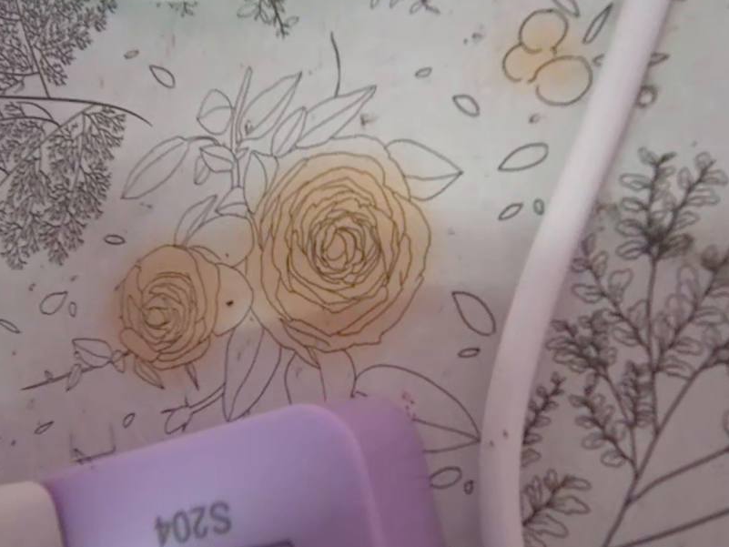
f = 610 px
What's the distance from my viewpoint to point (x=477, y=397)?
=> approx. 0.110 meters
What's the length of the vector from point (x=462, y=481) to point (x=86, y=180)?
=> approx. 0.109 meters
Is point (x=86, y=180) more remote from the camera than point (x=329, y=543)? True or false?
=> true
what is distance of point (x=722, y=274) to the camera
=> approx. 0.100 meters
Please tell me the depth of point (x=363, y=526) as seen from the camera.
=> approx. 0.081 meters
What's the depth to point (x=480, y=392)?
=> approx. 0.110 meters
